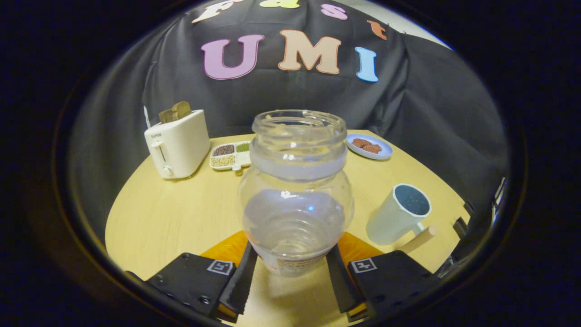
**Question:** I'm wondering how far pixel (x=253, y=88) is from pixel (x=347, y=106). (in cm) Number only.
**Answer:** 53

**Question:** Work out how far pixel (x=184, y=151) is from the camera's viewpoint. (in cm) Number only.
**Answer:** 29

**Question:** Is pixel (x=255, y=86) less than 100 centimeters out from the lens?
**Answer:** yep

